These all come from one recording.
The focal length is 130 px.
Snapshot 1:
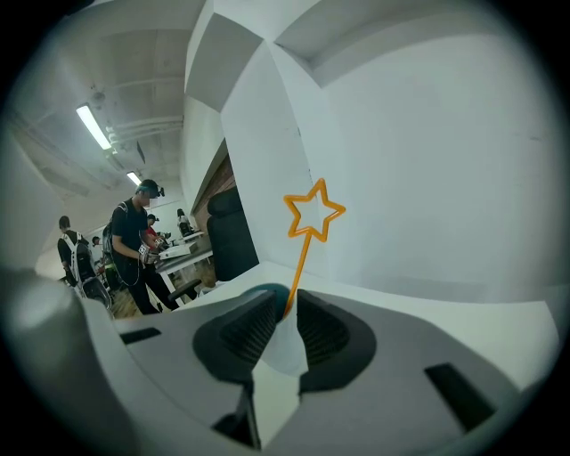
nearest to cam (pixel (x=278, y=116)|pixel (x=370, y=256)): Pixel (x=370, y=256)
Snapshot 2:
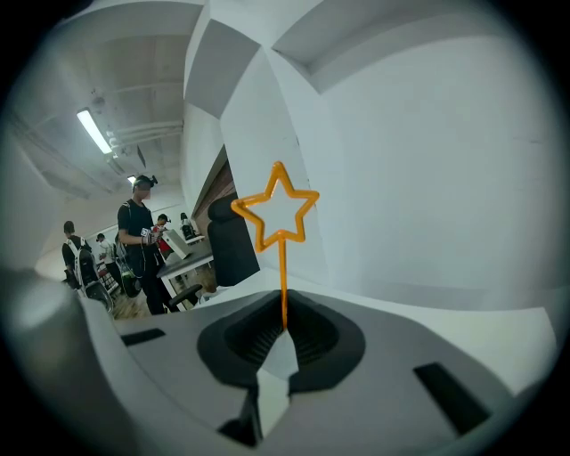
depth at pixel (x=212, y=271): 259.8 centimeters
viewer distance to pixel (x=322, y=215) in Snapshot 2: 28.9 centimeters
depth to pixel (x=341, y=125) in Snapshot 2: 19.6 centimeters
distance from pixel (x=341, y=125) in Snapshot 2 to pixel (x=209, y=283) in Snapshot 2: 263.9 centimeters
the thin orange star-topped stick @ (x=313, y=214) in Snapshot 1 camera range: 29.9 centimeters
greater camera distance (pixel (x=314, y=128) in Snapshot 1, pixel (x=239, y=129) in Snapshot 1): Pixel (x=239, y=129) in Snapshot 1
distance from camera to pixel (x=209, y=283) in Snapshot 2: 207.5 centimeters
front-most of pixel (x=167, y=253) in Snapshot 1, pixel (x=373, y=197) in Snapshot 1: Pixel (x=373, y=197) in Snapshot 1
